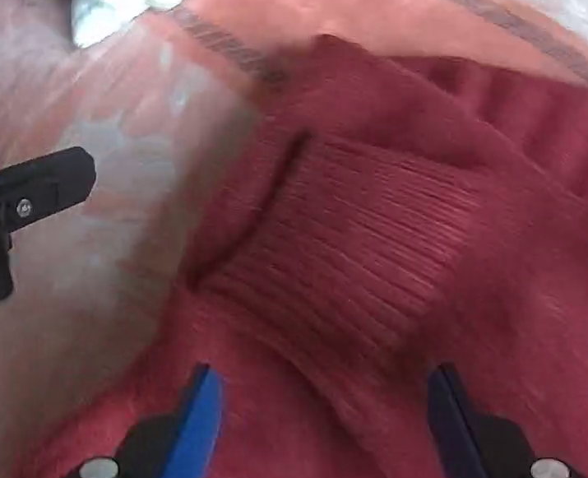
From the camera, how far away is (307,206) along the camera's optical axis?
0.589ft

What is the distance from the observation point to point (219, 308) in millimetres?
172

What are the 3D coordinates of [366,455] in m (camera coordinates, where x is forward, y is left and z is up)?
(0.146, -0.022, -0.067)

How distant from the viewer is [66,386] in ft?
0.656

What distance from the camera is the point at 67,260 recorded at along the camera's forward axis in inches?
8.89

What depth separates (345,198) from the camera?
177mm

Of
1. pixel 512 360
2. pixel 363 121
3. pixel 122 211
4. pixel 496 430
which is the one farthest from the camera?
pixel 122 211

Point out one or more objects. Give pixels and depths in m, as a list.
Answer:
- dark red ribbed knit garment [528,273]: 0.156 m

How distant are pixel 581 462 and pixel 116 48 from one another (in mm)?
315

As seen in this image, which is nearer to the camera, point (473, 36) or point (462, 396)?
point (462, 396)

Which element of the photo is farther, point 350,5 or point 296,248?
point 350,5

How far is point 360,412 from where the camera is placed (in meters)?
0.147

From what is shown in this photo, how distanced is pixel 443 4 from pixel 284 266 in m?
0.171

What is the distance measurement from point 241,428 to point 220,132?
0.138 metres

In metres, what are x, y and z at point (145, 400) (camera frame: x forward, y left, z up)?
(0.168, 0.053, -0.057)

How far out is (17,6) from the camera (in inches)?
13.11

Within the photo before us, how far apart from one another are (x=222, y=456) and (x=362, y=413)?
1.92 inches

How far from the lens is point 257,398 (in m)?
0.159
